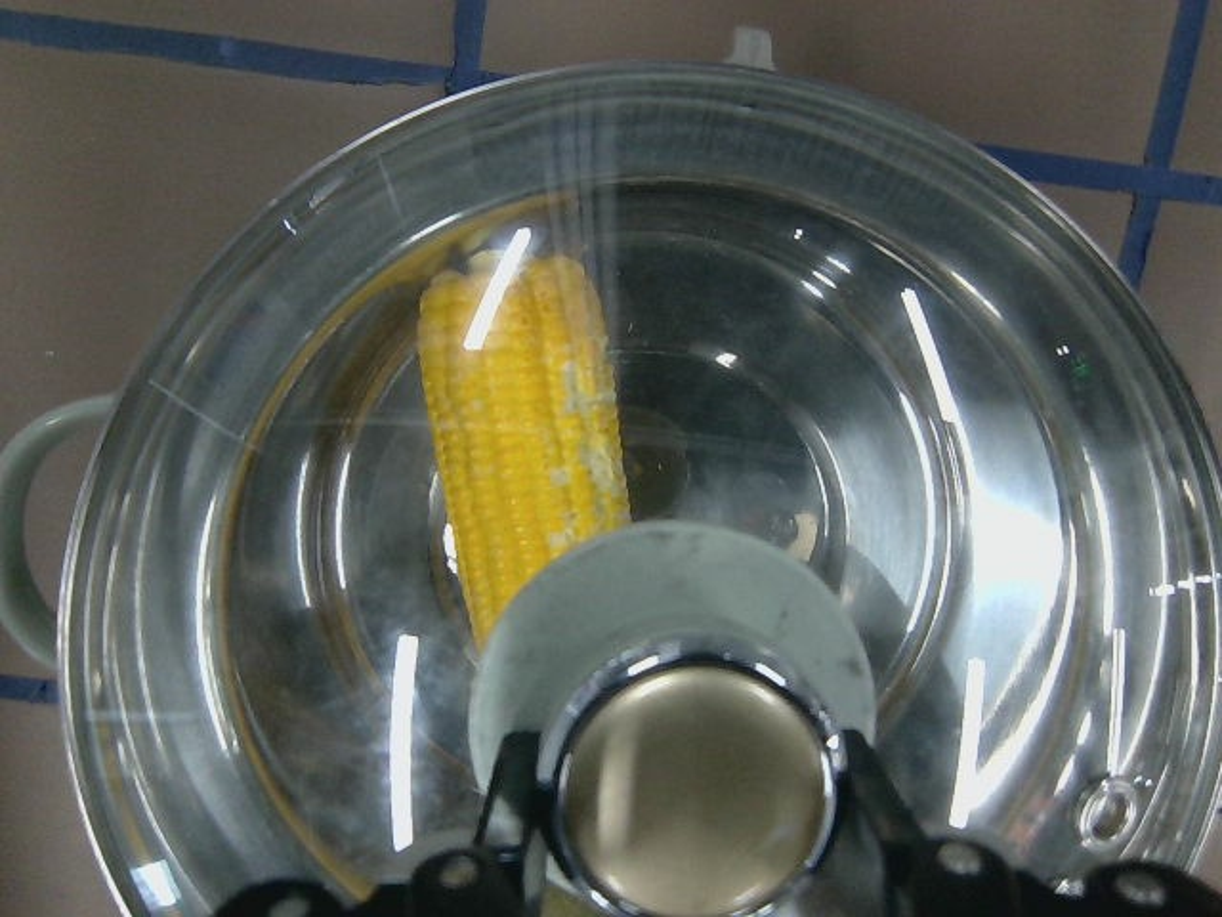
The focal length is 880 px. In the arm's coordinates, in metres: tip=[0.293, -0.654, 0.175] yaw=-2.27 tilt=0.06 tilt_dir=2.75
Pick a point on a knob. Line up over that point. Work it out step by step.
Knob: at (690, 776)
Going straight down, the gripper lands at: (682, 784)
Offset right in the image ≈ -0.001 m
Offset up in the image ≈ 0.014 m
Image right, in the arm's axes = (cos(yaw), sin(yaw)) = (cos(-2.27), sin(-2.27)) = (-0.644, -0.765)
Image up, in the arm's axes = (-sin(yaw), cos(yaw)) = (0.765, -0.644)
Move = offset right * image right + offset up * image up = -0.001 * (-0.644, -0.765) + 0.014 * (0.765, -0.644) = (0.011, -0.008) m
Goal = tip + move = (0.293, -0.654) + (0.011, -0.008) = (0.304, -0.662) m
Distance to move = sqrt(0.011^2 + (-0.008)^2) = 0.014 m
Lined up before the move (within 0.02 m)? 0.014 < 0.02, so yes
